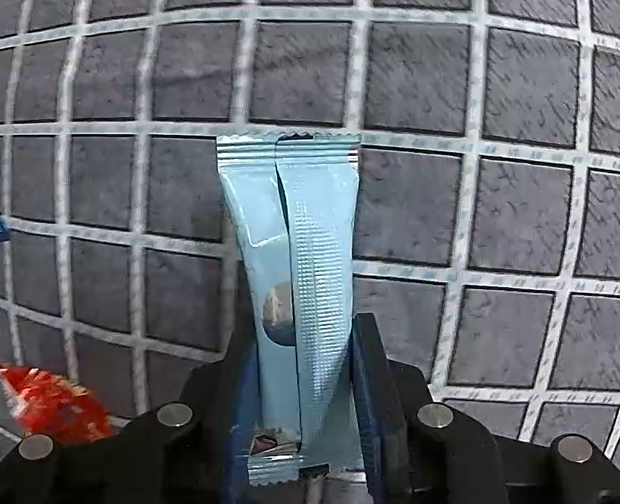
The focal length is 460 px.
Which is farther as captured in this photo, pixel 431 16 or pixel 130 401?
pixel 130 401

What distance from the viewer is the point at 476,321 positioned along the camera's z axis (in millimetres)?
167

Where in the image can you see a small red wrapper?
[56,401]

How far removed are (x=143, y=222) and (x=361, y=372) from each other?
124 mm

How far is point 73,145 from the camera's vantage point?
185 mm

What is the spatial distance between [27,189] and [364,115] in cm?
16.4

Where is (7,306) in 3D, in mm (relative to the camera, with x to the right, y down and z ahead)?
(-164, 33, 211)

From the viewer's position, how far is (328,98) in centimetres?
16.1

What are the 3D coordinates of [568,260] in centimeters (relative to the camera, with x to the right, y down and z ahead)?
(9.8, 0.5, 15.6)

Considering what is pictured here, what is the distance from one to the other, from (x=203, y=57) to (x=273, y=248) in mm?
99

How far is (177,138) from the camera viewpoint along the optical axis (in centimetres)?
17.4

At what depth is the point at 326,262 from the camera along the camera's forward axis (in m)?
0.11

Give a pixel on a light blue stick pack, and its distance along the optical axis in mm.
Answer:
(297, 265), 112 mm

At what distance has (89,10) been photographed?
0.563 feet

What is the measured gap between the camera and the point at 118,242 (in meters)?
0.19

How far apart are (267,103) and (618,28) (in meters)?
0.14

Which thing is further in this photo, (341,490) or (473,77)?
(341,490)

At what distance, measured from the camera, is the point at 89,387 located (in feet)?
0.68

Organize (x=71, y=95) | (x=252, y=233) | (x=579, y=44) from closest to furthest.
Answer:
(x=252, y=233)
(x=579, y=44)
(x=71, y=95)
